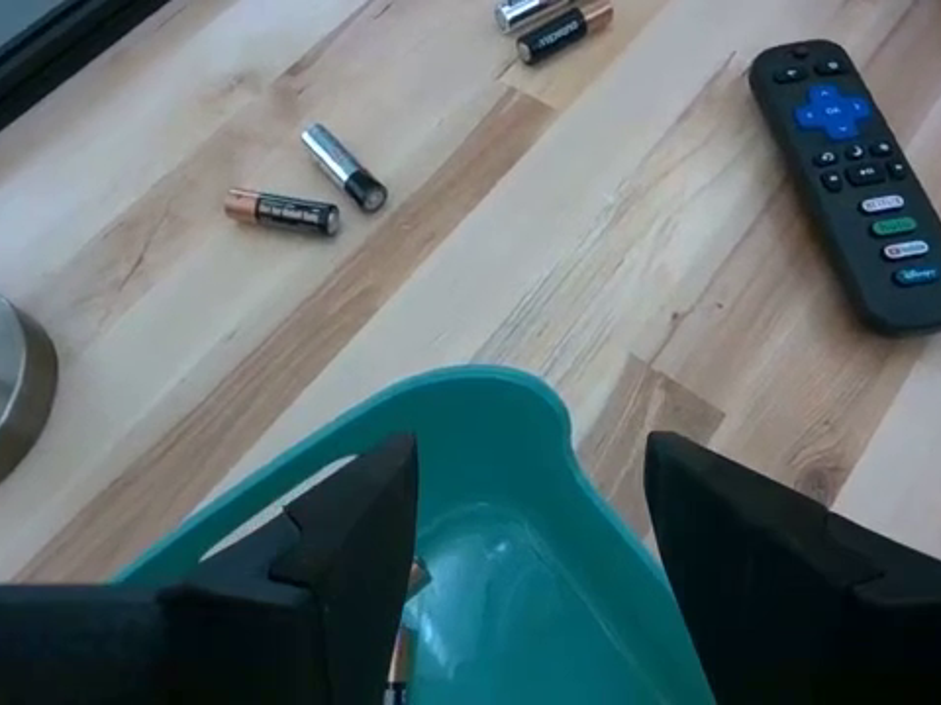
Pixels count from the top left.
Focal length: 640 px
What does the arm have to do, in the gripper's frame, to bring its fingertips to the copper-topped Duracell battery @ <545, 46>?

The move is 0.024 m right, 0.093 m up and 0.234 m forward.

how far the black remote @ <898, 263> from gripper fingers

0.192 m away.

gripper-frame offset to the silver-and-black battery @ <353, 179>?

It's 0.061 m left, 0.035 m up and 0.184 m forward.

Should you shift left or right to be lined up with the shorter dark battery @ <261, 208>?

Left, that's it.

